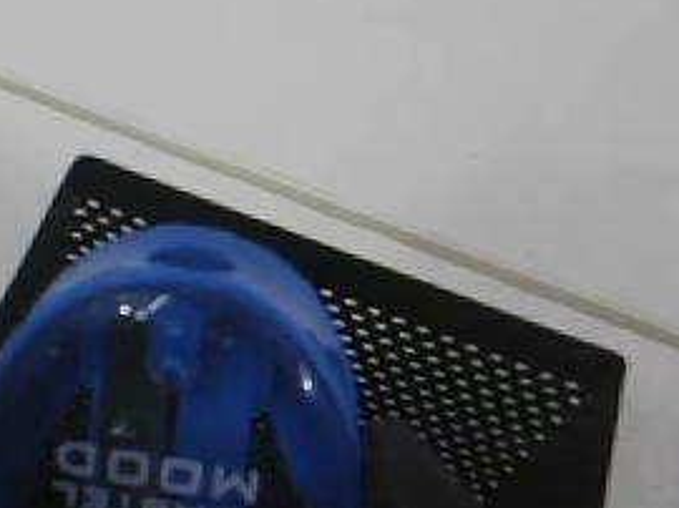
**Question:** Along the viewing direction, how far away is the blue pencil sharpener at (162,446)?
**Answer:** About 10.7cm from the camera.

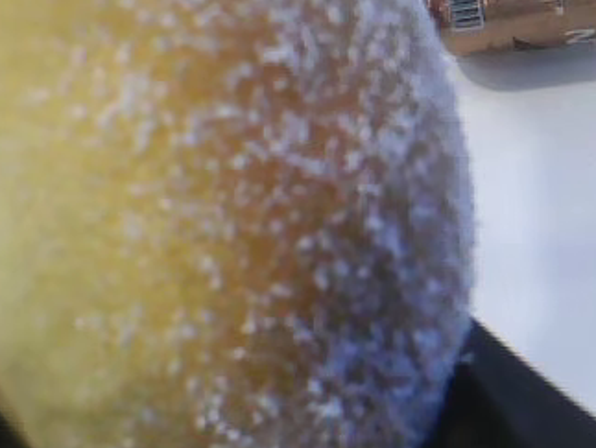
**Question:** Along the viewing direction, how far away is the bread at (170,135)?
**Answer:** About 7.7cm from the camera.

